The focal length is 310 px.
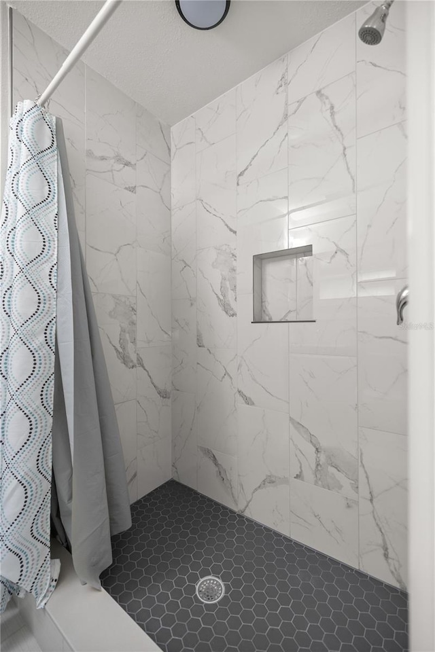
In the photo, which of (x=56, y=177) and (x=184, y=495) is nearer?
(x=56, y=177)

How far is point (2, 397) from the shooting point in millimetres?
968

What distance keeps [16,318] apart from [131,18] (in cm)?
123

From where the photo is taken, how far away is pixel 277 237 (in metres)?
1.38

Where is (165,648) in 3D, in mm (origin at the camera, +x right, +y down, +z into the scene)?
(-152, 943, 894)

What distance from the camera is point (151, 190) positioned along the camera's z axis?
173 centimetres

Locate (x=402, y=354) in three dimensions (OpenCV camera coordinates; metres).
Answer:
(0.65, 0.10, 1.08)

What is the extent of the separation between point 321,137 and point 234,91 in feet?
2.02

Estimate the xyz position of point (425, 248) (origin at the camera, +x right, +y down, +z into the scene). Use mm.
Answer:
(243, -90, 357)

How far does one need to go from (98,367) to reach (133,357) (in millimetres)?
462

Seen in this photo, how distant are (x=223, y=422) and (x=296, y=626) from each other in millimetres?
800

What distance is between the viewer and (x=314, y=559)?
123 centimetres

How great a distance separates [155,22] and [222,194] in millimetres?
699

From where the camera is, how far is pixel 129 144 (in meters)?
1.61

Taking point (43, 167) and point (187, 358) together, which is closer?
point (43, 167)

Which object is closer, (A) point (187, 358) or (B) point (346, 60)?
(B) point (346, 60)

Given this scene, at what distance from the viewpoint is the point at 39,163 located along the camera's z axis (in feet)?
3.38

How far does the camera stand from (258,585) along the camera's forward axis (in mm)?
1106

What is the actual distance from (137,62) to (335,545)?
7.43ft

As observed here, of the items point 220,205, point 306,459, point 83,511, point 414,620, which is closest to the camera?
point 414,620

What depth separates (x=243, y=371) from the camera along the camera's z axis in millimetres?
1507

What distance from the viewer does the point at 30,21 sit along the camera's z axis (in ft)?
4.01

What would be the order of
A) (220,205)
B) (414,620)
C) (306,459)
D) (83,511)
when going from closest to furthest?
(414,620) < (83,511) < (306,459) < (220,205)
